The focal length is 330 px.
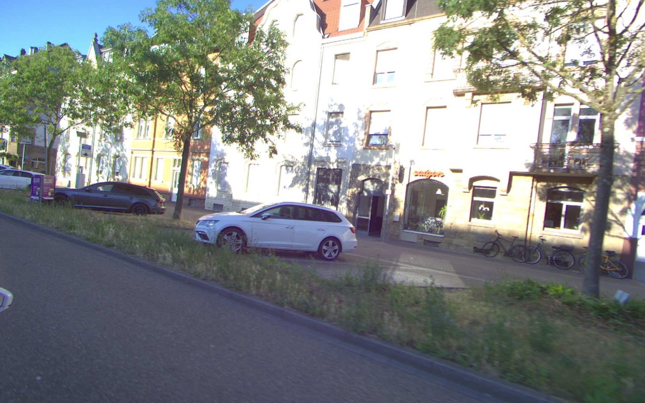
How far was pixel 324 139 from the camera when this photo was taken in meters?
19.9

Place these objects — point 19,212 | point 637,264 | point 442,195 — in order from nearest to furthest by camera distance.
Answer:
1. point 19,212
2. point 637,264
3. point 442,195

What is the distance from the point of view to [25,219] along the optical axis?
9.77m

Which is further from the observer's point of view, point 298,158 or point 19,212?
point 298,158

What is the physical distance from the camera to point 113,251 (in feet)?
22.7

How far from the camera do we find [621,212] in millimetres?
12737

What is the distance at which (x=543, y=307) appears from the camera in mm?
5906

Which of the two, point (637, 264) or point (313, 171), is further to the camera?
point (313, 171)

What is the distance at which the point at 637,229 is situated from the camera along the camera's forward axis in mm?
12602

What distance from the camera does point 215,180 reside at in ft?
81.4

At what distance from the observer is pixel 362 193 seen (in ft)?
61.4

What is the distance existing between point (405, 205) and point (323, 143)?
6.24m

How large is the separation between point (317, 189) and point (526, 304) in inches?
592

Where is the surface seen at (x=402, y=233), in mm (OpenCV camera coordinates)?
(3985, 1107, 16891)

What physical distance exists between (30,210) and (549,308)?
1436 cm

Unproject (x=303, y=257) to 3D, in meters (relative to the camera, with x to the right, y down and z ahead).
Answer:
(-0.56, 1.25, 9.14)

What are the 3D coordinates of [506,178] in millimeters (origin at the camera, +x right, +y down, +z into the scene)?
(7757, -1295, 14132)

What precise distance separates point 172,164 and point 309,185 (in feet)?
46.3

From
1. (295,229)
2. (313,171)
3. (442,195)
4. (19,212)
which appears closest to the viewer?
(295,229)

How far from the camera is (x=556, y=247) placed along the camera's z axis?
1341 centimetres

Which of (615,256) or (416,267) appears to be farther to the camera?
(615,256)

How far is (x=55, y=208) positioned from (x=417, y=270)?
40.1ft

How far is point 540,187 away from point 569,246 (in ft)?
8.31
